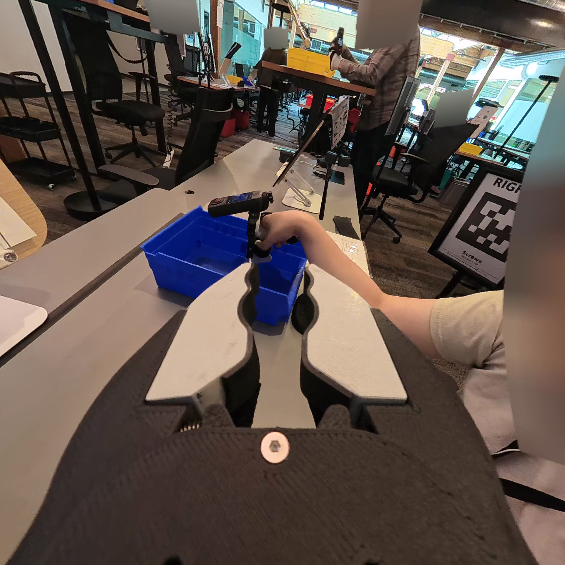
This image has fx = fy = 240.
Q: Depth-wise, which is further back, the point at column 553, row 534 or the point at column 91, row 305?
A: the point at column 91, row 305
Q: Need the closer of the point at column 22, row 378 and the point at column 100, row 130 to the camera.
A: the point at column 22, row 378
Q: Under 2 in from the camera, the point at column 311, row 289?
A: nope
Q: Next: the point at column 491, row 399 or the point at column 254, row 330, which is closer to the camera?
A: the point at column 491, row 399
